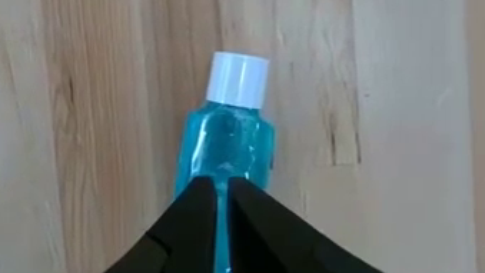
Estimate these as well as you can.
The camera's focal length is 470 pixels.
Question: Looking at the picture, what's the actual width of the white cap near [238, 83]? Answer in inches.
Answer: About 0.8 in.

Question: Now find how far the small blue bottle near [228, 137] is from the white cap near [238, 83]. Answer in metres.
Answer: About 0.021 m.

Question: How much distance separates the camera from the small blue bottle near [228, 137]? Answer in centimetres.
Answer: About 17.9 cm.

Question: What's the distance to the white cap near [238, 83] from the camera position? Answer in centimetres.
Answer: About 17.6 cm.

